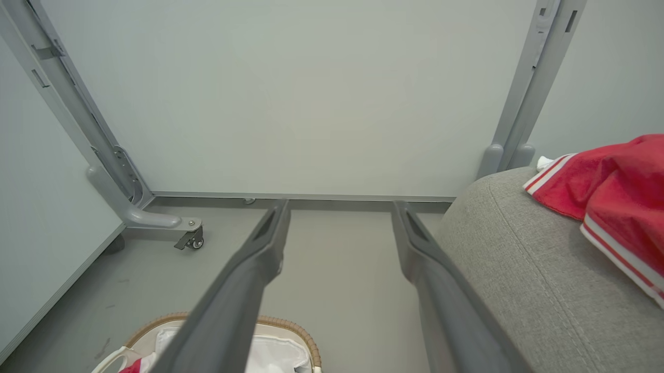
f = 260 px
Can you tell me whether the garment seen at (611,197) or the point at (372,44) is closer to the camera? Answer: garment seen at (611,197)
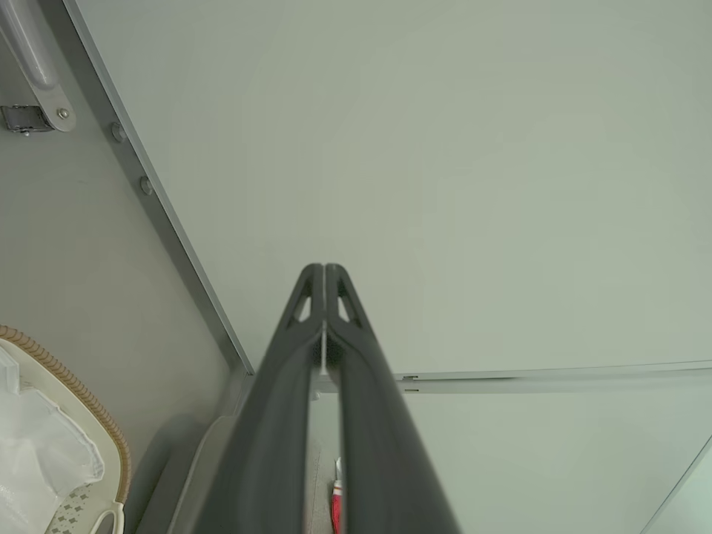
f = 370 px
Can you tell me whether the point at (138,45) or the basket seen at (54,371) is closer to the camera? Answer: basket seen at (54,371)
